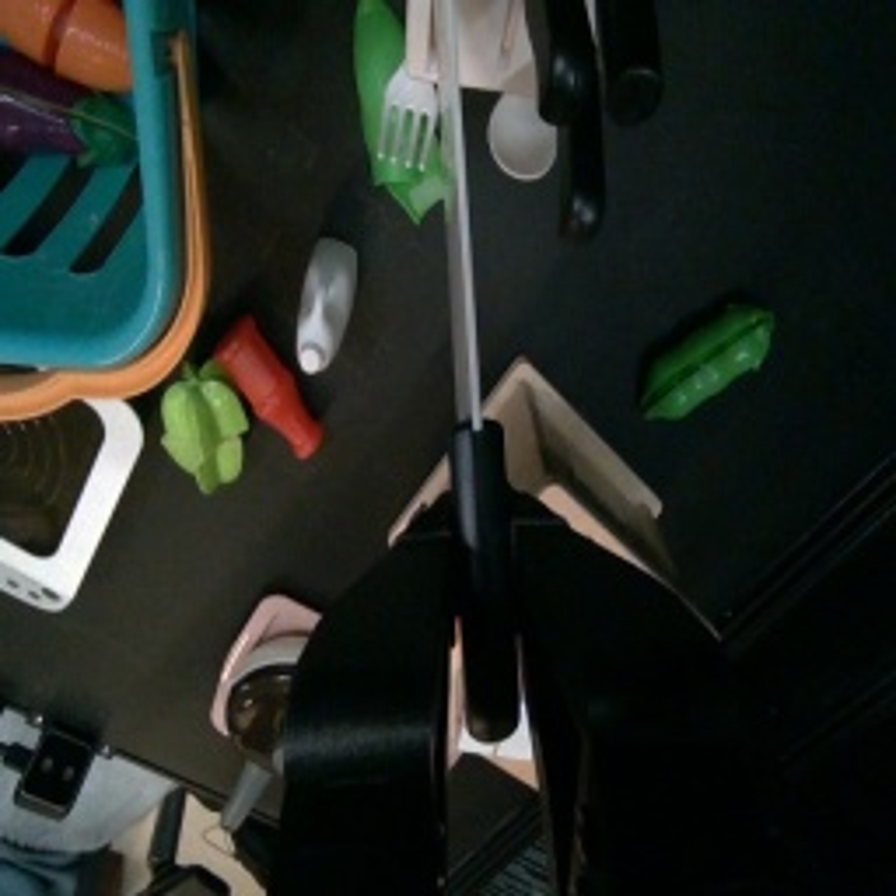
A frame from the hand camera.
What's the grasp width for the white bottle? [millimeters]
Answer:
26
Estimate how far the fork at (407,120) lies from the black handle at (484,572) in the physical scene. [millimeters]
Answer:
228
